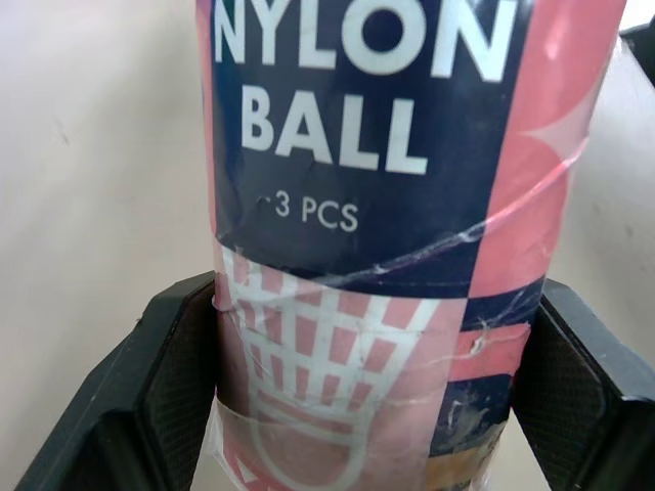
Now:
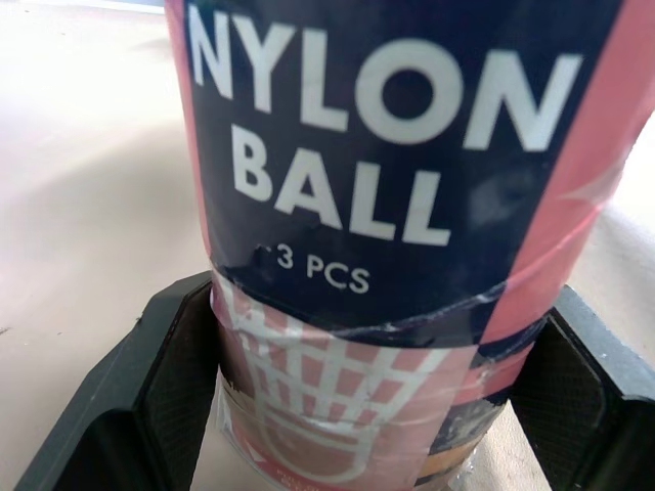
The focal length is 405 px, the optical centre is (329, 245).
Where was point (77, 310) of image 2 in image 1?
[177, 189]
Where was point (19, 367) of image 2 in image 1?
[162, 217]
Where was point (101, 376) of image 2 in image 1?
on the gripper
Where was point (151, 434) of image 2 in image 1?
on the gripper
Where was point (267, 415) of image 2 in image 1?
on the gripper
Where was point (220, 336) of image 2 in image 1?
on the gripper
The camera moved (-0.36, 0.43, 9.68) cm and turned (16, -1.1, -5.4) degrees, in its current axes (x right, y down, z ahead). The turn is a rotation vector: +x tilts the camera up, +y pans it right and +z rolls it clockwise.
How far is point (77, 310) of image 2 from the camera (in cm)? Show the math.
Match in image 1: (177, 189)
Lens distortion: small
Corrected for the turn = (177, 189) rotated by (-16, 1.1, 5.4) degrees = (187, 289)
Parallax in x = 187 - 77 = 110 px
Pixels from centre = 187 - 329 = -142 px
Depth = (focal length · move right - pixels from centre · move ahead) / parallax = (405 · (-0.36) - (-142) · 9.68) / 110 = (-145.8 - (-1374.56)) / 110 = 1228.76 / 110 = 11.2 cm
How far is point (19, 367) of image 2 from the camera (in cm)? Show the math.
Match in image 1: (162, 217)
Lens distortion: small
Corrected for the turn = (162, 217) rotated by (-16, 1.1, 5.4) degrees = (167, 315)
Parallax in x = 167 - 19 = 148 px
Pixels from centre = 167 - 329 = -162 px
Depth = (focal length · move right - pixels from centre · move ahead) / parallax = (405 · (-0.36) - (-162) · 9.68) / 148 = (-145.8 - (-1568.16)) / 148 = 1422.36 / 148 = 9.6 cm
